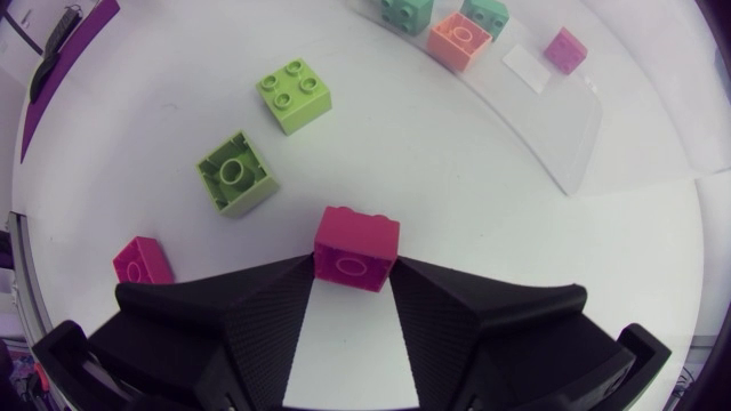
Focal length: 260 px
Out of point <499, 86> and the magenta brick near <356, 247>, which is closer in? The magenta brick near <356, 247>.
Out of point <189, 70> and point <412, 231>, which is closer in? Point <412, 231>.
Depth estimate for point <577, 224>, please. 13.1 centimetres.
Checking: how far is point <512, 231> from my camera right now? 13.1 centimetres.
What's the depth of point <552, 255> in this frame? 12.7 centimetres.
